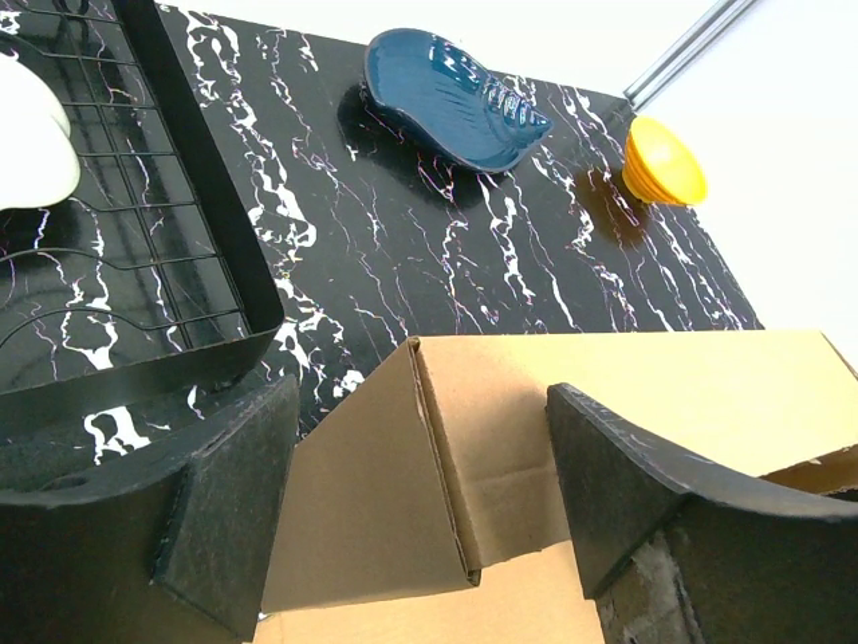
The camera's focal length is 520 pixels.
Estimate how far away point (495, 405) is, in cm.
14.4
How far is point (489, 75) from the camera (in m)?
0.520
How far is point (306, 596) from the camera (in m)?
0.196
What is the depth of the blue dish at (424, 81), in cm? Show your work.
Physical size ≈ 17.0 cm
Edge pixels: (370, 44), (525, 154)
Size in pixels = √((525 - 370)² + (154 - 44)²) = 190 px
Distance from the camera = focal length · physical size / size in pixels = 520 · 17.0 / 190 = 46.5 cm
